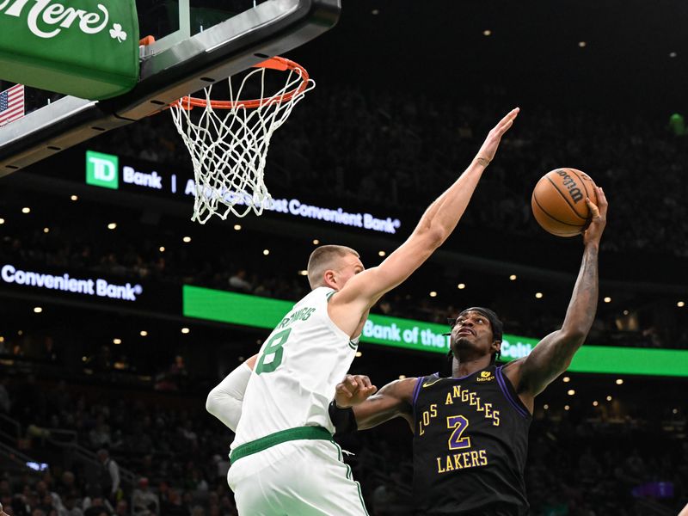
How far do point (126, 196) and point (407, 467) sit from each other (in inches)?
294

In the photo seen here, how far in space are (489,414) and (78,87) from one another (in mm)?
2333

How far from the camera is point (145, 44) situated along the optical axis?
5.10 m

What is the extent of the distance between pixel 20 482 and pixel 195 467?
3624 mm

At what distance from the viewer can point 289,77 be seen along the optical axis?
752cm

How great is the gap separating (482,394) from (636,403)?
86.9 ft

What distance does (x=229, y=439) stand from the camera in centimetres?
2012

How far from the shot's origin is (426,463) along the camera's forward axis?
501cm

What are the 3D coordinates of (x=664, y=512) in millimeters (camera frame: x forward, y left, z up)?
(23734, -6760, -5362)

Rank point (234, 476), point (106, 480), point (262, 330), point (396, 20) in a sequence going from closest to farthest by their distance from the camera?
point (234, 476) → point (106, 480) → point (262, 330) → point (396, 20)

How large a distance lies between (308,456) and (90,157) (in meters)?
16.5

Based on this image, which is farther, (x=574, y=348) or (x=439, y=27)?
(x=439, y=27)

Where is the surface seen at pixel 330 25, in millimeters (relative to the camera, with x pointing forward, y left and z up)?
(4441, 53, 919)

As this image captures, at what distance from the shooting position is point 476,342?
527cm

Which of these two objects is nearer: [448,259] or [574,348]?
[574,348]

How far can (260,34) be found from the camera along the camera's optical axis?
460 cm

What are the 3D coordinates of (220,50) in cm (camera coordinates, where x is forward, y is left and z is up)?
(474, 52, 88)

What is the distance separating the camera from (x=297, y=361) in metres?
4.53

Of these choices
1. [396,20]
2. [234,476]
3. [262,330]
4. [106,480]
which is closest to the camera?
[234,476]

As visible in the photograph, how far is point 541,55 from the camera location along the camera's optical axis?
28.3 meters

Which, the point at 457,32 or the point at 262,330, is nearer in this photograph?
the point at 262,330

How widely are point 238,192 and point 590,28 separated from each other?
2135 cm

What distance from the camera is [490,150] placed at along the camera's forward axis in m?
5.00
